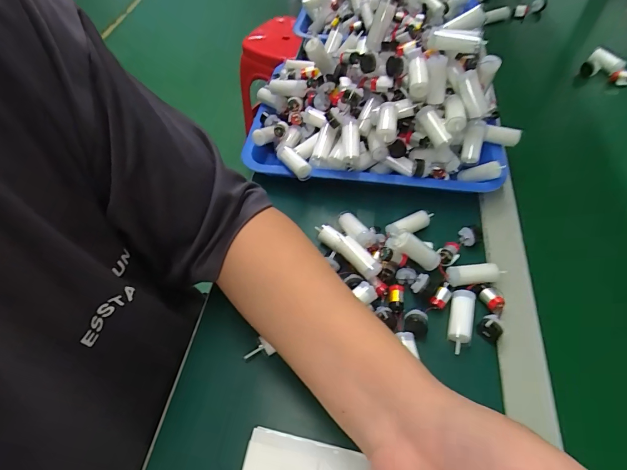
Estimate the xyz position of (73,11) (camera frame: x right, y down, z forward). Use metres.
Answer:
(-0.141, -0.131, 0.211)

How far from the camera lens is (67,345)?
8.86 inches

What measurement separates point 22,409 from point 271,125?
0.388 m

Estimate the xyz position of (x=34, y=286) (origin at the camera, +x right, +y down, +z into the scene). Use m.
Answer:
(-0.152, 0.028, 0.195)

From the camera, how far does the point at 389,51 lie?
414 millimetres

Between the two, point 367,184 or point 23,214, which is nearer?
point 23,214

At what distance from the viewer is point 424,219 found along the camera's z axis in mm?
428

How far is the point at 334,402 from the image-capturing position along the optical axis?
224 millimetres

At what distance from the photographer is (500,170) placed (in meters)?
0.419

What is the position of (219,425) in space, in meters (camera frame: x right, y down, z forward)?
(-0.086, 0.175, 0.332)

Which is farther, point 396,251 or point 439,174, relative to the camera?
point 439,174

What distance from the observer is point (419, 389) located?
202 mm

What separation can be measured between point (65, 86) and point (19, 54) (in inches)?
0.91

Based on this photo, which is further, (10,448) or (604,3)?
(604,3)

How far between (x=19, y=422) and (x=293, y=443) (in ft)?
0.628

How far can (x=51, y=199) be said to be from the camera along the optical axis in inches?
7.73

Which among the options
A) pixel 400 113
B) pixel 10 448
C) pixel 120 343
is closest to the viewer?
pixel 10 448

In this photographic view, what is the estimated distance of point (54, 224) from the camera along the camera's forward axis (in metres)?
0.200

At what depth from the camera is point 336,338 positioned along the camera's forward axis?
0.792 ft

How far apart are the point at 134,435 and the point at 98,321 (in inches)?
4.12

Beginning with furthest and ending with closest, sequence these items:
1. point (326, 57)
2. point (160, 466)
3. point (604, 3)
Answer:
point (604, 3) > point (326, 57) > point (160, 466)

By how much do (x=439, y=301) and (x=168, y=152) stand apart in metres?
0.282

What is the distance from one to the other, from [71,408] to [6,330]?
0.076m
